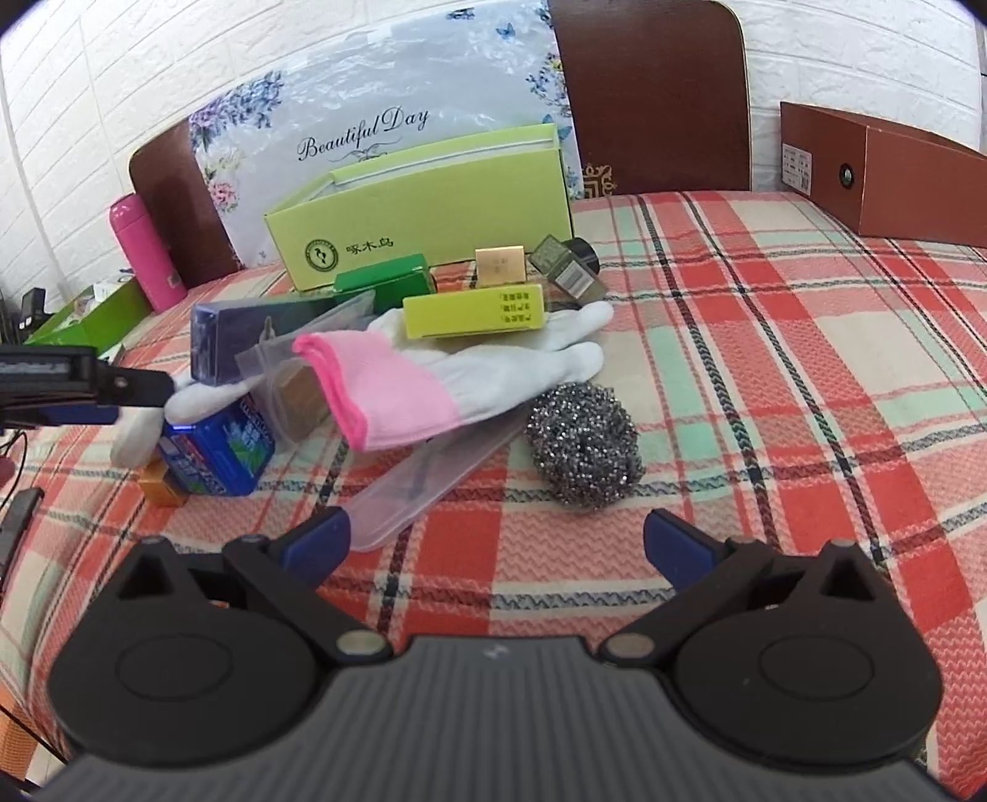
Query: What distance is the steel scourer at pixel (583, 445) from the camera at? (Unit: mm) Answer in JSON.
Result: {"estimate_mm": 160}
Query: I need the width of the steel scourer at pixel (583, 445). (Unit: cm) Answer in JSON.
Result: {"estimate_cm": 4.3}
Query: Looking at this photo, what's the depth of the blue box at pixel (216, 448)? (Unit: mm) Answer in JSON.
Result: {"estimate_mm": 207}
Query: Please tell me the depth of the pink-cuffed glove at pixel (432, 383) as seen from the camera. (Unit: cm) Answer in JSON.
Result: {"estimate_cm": 20.2}
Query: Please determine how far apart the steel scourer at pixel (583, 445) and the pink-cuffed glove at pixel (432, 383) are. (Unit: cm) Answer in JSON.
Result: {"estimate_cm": 7.6}
